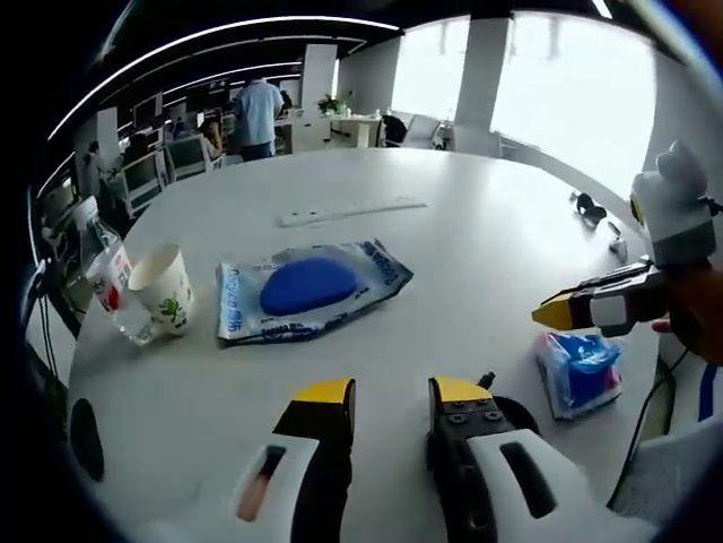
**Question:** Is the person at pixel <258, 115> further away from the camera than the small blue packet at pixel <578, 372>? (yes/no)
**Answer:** Yes.

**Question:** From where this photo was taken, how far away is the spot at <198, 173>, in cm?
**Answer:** 153.7 cm, roughly.

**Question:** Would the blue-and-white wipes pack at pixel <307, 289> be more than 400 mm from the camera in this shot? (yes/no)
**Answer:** No.

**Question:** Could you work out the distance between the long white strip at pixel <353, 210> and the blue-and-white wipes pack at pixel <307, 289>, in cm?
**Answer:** I'd say 22.4 cm.

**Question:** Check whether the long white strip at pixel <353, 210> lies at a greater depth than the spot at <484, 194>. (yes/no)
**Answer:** No.

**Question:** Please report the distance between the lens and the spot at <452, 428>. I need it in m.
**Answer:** That's 0.068 m.

